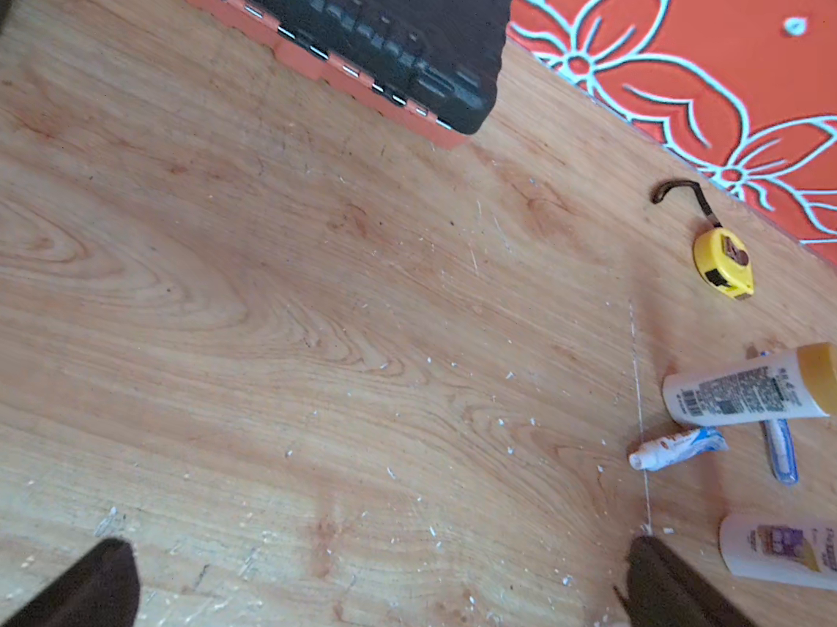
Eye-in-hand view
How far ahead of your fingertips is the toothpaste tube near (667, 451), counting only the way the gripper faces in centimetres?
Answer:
20.7 cm
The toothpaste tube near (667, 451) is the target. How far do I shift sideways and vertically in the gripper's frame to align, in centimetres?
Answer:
right by 21.0 cm / down by 17.8 cm
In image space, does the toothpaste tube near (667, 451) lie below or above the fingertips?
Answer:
above
